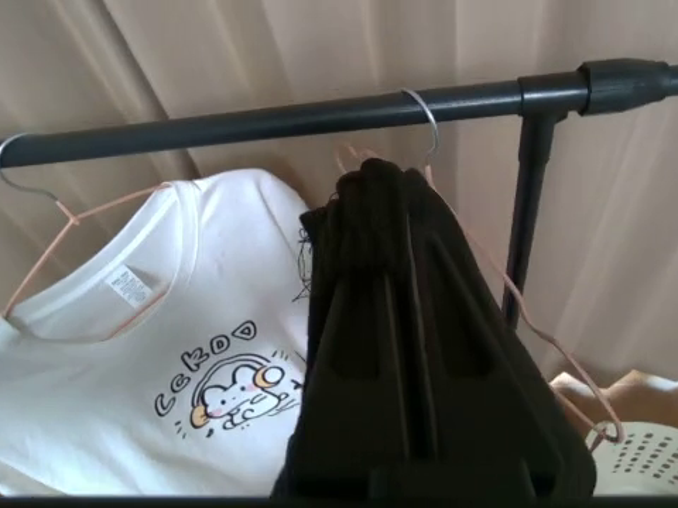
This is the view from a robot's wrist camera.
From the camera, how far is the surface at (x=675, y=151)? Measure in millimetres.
661 mm.
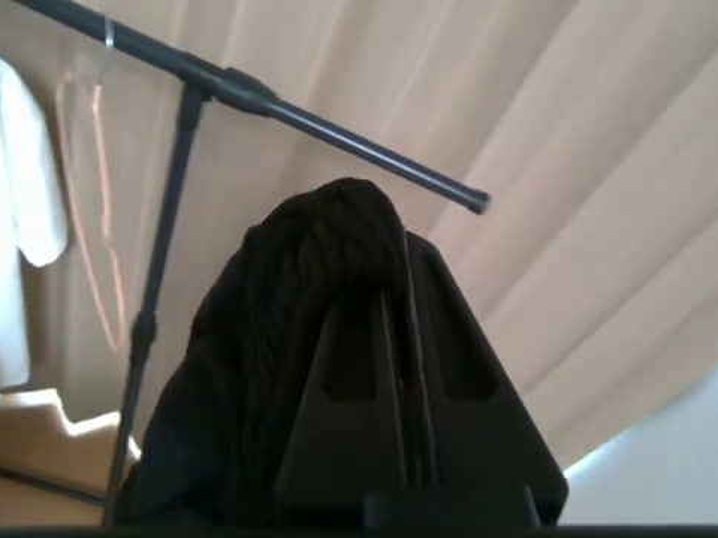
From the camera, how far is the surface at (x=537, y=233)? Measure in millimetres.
822 mm.
